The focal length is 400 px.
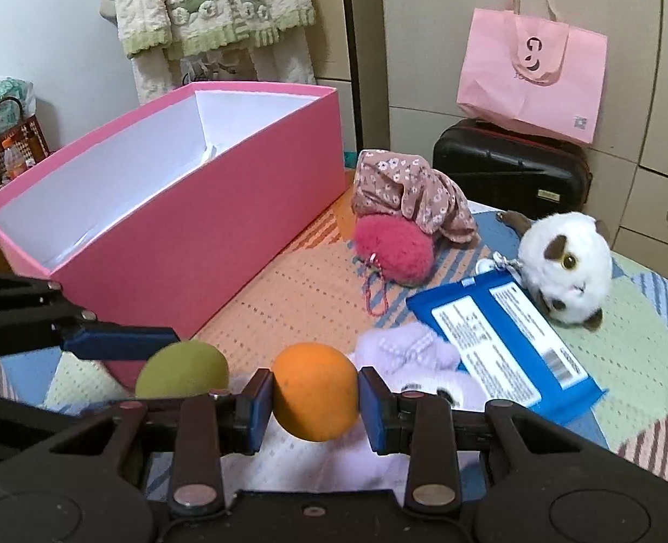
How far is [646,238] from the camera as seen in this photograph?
2.834 feet

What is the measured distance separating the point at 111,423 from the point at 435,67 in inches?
41.81

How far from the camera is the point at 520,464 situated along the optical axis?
0.061 m

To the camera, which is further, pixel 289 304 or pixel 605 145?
pixel 605 145

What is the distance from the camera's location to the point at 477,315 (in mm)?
249

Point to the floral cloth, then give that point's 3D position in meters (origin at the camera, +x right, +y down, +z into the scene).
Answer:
(407,193), at (0.053, -0.055, 0.282)

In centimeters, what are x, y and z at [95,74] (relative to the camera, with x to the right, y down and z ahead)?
(-89.2, -76.2, 120.6)

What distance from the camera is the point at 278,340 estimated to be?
0.269 m

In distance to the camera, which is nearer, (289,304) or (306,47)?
(289,304)

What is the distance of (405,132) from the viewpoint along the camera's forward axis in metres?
1.091

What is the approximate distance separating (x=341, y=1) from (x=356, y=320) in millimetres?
1128

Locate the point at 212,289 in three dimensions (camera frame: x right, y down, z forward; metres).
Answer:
(-0.086, 0.012, 0.279)

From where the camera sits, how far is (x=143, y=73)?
34.37 inches

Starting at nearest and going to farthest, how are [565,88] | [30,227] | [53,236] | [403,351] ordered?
[403,351], [30,227], [53,236], [565,88]

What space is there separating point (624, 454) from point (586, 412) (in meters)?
0.039

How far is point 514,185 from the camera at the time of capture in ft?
2.559

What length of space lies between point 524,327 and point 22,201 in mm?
423

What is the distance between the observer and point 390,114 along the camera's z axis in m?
1.084
